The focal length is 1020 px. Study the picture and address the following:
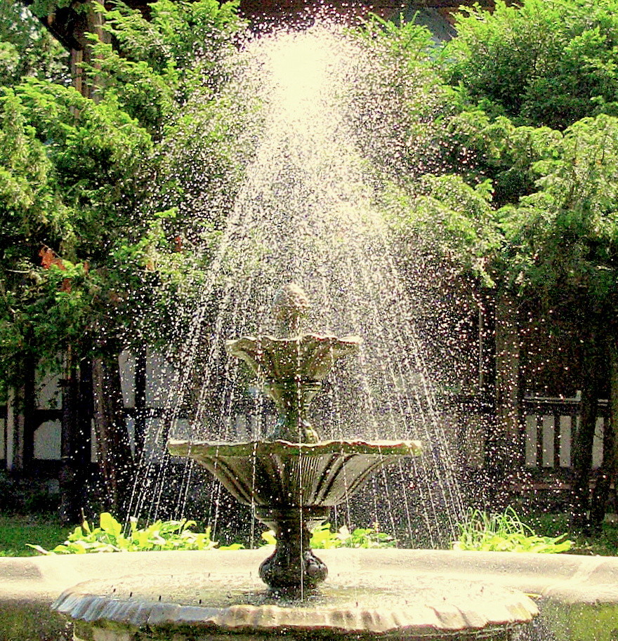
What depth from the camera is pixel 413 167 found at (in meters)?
12.2

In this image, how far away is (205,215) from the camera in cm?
1123

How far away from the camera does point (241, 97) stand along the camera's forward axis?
11500mm

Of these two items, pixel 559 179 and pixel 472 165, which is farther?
pixel 472 165

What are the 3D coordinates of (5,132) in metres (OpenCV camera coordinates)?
(-3.19, -1.98, 10.71)

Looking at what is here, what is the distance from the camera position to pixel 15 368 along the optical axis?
465 inches

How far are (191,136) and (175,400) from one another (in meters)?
4.11

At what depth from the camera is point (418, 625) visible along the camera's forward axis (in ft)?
12.7

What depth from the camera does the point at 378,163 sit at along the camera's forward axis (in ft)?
39.3

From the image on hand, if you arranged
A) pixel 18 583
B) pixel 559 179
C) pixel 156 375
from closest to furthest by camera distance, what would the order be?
1. pixel 18 583
2. pixel 559 179
3. pixel 156 375

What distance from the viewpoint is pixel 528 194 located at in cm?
1171

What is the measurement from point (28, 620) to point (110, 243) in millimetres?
6940

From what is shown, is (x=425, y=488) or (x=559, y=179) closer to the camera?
(x=559, y=179)

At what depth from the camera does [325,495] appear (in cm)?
491

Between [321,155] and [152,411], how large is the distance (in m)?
4.58

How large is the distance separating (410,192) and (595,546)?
4.35m

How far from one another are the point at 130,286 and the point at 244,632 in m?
7.30

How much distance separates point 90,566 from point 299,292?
213 centimetres

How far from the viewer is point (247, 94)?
37.8ft

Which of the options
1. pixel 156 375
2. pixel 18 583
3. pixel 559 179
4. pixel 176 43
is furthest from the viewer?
pixel 156 375

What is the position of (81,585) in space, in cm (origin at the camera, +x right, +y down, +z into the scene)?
(-106, 124, 475)

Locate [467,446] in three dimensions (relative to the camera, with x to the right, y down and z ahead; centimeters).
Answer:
(201, 160, 1295)

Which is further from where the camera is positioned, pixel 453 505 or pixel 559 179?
pixel 453 505
